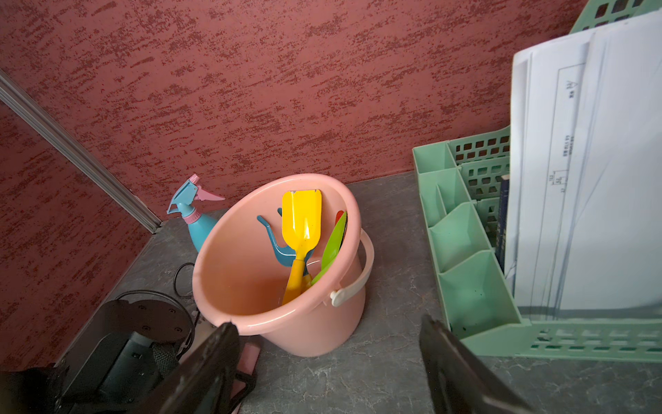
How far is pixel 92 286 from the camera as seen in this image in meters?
0.645

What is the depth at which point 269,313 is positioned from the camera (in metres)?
0.212

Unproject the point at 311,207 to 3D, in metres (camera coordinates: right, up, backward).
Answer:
(-0.022, -0.007, -0.346)

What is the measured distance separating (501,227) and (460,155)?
26.1cm

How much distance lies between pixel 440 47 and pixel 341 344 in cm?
49.6

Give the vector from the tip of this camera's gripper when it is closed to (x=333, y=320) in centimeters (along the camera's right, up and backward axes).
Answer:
(0.8, -8.1, -18.4)

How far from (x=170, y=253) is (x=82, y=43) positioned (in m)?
0.472

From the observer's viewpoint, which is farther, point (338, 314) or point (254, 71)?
point (254, 71)

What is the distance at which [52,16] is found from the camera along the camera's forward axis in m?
0.444

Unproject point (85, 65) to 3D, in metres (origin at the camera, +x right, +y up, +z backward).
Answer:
(-0.522, 0.275, -0.499)

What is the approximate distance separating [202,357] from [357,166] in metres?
0.560

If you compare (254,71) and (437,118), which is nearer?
(254,71)

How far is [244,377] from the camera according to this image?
0.324 meters

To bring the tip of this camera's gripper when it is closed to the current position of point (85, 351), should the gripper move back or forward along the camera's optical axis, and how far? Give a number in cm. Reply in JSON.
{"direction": "forward", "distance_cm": 8.7}

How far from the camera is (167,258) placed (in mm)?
635

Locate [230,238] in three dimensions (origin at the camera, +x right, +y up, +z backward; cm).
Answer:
(-14.1, -4.9, -34.0)

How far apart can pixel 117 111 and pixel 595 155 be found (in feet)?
2.739

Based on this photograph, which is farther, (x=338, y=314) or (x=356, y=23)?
(x=356, y=23)

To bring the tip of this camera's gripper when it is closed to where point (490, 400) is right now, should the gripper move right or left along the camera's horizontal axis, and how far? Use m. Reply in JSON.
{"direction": "right", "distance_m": 0.042}

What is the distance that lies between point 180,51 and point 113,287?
59.8cm

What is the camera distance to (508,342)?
0.256 m

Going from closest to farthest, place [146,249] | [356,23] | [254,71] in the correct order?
[356,23] < [254,71] < [146,249]

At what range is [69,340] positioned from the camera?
586 millimetres

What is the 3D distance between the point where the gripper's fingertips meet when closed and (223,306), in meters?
0.218

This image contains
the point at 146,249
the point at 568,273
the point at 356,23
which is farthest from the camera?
the point at 146,249

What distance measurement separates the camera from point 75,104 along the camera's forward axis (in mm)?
563

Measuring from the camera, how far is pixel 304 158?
0.604 metres
